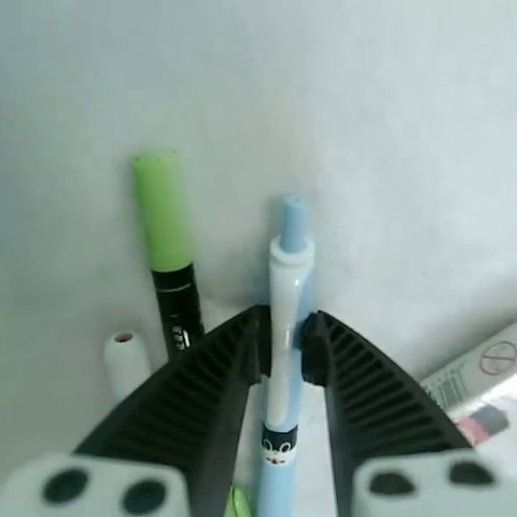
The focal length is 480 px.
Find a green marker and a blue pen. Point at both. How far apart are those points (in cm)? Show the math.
Green marker: pixel (156, 178), depth ≈ 12.2 cm
Blue pen: pixel (291, 269), depth ≈ 12.8 cm
Gap across the image ≈ 4.1 cm
Depth gap = 12.8 − 12.2 = 0.6 cm
Distance = √(gap across the image² + depth gap²) = √(4.1² + 0.6²) = 4.1 cm
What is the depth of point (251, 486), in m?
0.171
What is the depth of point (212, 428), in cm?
9.1
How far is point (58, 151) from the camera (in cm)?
12.7
